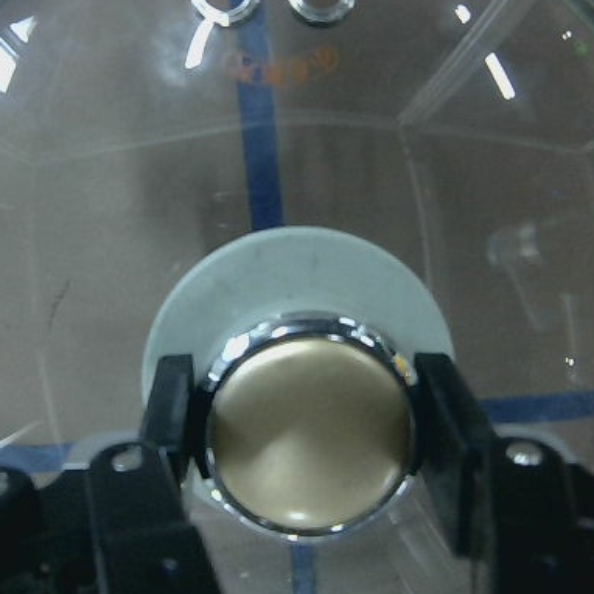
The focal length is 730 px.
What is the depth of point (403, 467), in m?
0.131
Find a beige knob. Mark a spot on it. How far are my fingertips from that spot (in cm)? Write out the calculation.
Where the fingertips would meet: pixel (305, 401), depth ≈ 15.9 cm
Beige knob: pixel (311, 428), depth ≈ 12.9 cm
Forward = object depth - fingertip depth = 12.9 - 15.9 = -3.0 cm
Right of the fingertips ≈ -0.1 cm
Down from the fingertips ≈ -0.3 cm
Distance = sqrt(forward^2 + right^2 + down^2) = sqrt((-3.0)^2 + (-0.1)^2 + (-0.3)^2) = 3.0 cm
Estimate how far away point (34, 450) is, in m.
0.245
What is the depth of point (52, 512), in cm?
10.1
